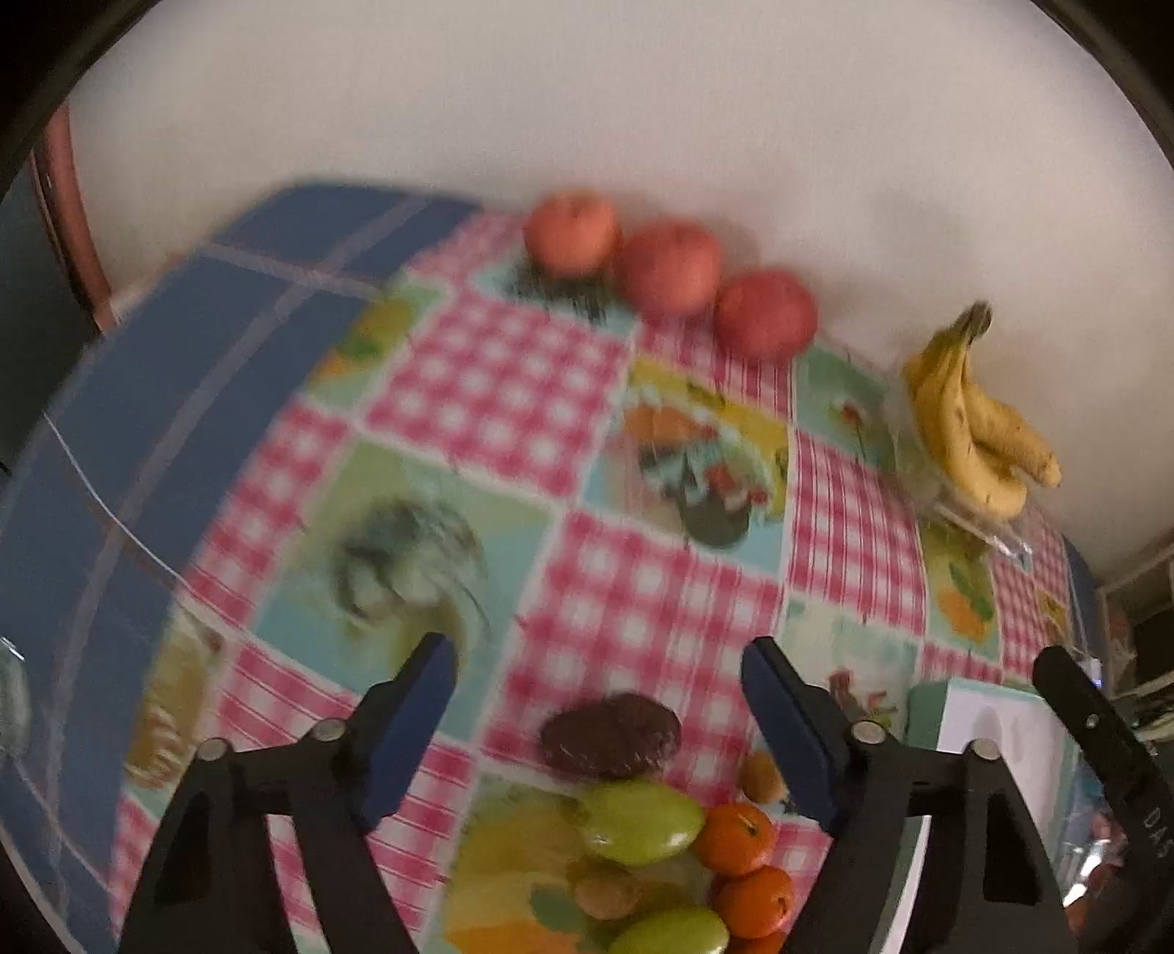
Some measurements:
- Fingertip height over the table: 7 cm
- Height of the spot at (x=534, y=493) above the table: 0 cm
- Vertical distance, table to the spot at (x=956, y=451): 7 cm
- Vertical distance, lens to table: 20 cm
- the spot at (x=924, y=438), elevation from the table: 5 cm
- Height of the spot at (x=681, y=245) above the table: 6 cm
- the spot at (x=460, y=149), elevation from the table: 5 cm
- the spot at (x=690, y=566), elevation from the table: 0 cm
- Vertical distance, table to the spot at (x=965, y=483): 6 cm
